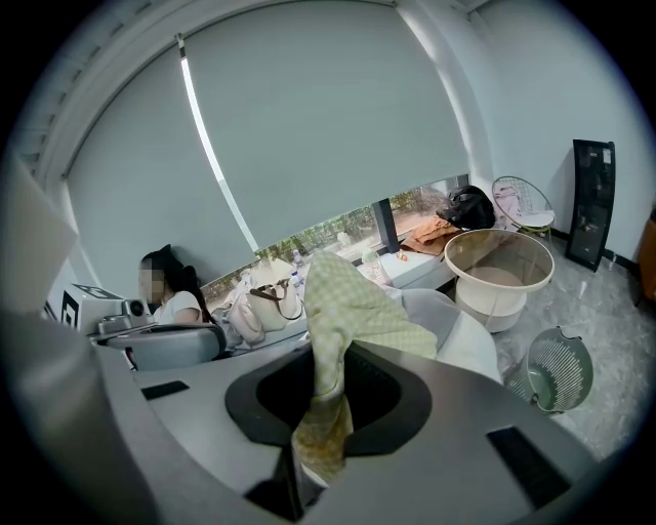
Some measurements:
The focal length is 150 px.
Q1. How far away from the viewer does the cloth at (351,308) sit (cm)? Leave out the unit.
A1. 10.4

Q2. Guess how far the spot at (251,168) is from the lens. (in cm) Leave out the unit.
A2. 68.4

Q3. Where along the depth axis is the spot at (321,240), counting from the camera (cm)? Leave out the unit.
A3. 134.2

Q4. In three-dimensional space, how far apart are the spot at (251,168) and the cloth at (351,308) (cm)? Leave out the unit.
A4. 89.9

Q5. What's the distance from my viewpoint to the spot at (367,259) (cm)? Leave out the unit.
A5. 84.9

